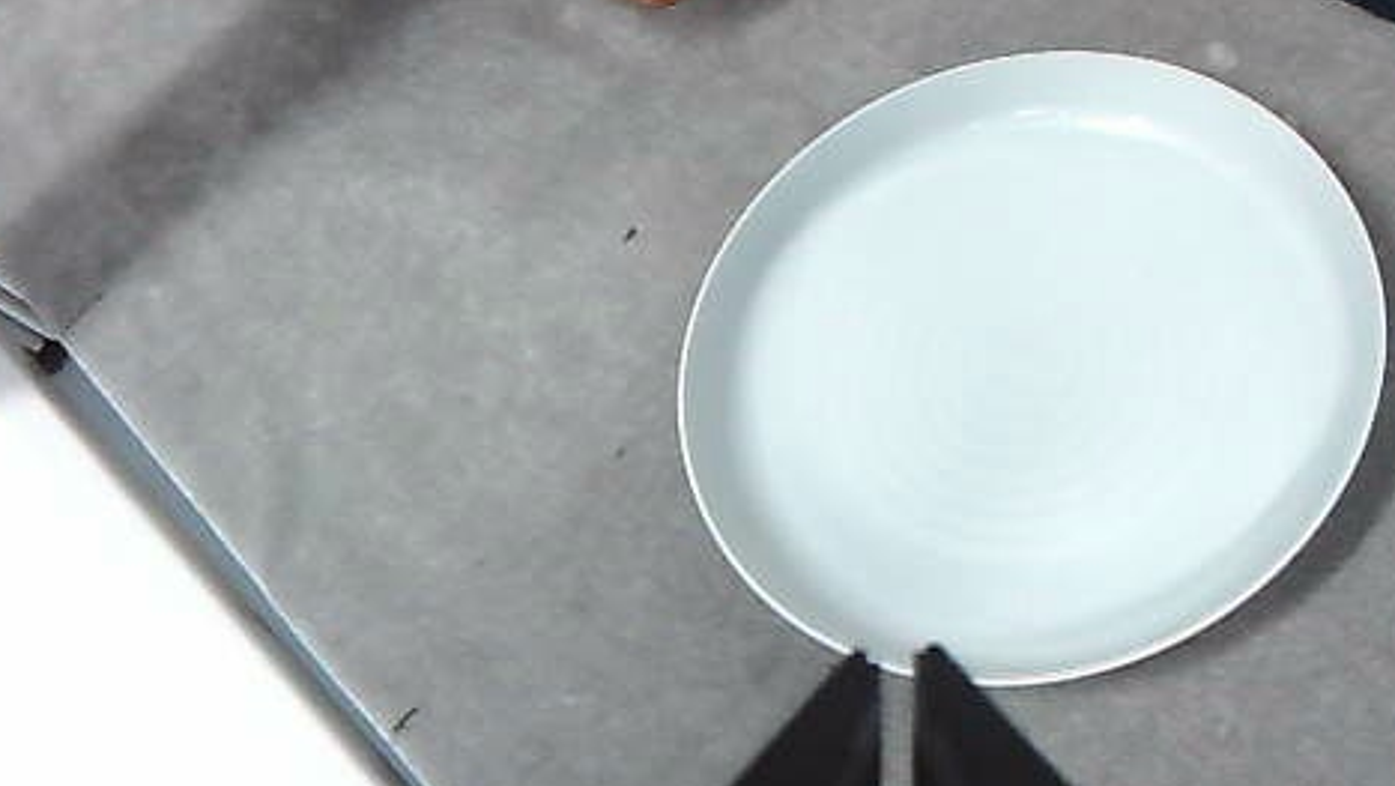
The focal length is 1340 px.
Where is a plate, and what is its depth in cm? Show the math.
Pixel: (1035, 345)
Edges: (682, 369), (1381, 369)
Size in pixels = 1381 - 682 = 699 px
Physical size ≈ 18.3 cm
Depth = focal length · physical size / size in pixels = 1340 · 18.3 / 699 = 35.1 cm
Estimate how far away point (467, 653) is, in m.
0.373
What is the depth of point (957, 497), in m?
0.350
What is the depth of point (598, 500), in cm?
38.4
